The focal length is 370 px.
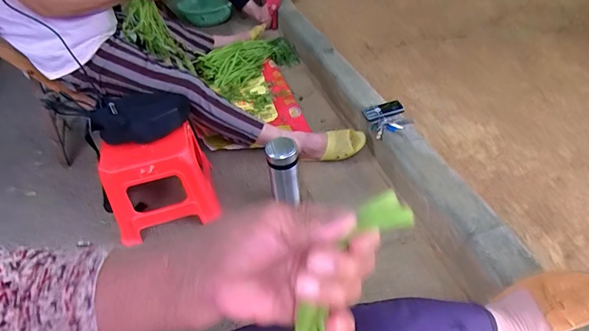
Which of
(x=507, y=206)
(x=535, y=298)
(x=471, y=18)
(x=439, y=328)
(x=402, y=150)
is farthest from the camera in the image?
(x=471, y=18)

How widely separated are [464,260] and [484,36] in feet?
3.56

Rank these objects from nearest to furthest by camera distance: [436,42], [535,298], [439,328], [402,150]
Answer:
[439,328] < [535,298] < [402,150] < [436,42]

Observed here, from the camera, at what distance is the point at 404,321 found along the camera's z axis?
18.48 inches

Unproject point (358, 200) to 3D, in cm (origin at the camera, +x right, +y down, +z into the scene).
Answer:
(18.9, 10.4, 109.3)

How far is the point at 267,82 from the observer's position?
1.56m

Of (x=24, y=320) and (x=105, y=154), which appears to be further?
(x=105, y=154)

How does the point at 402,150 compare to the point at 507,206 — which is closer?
the point at 507,206

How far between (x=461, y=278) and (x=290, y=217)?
760 mm

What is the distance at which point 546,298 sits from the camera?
62.0 cm

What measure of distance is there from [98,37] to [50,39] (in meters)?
0.13

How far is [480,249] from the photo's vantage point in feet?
2.55

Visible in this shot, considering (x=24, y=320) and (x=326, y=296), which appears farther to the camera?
(x=24, y=320)

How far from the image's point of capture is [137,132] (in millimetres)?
1003

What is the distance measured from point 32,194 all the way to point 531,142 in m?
1.58

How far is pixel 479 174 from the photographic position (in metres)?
1.01

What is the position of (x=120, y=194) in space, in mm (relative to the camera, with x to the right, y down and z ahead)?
(-447, 74, 952)

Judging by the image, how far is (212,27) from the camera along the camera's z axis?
2.22 metres

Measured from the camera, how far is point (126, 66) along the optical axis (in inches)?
44.89

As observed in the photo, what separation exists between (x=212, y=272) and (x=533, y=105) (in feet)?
4.24

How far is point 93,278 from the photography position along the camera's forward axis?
0.861 feet

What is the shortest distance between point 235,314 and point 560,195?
3.257ft

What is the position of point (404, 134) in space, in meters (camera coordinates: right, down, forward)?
(0.316, -0.089, 1.068)
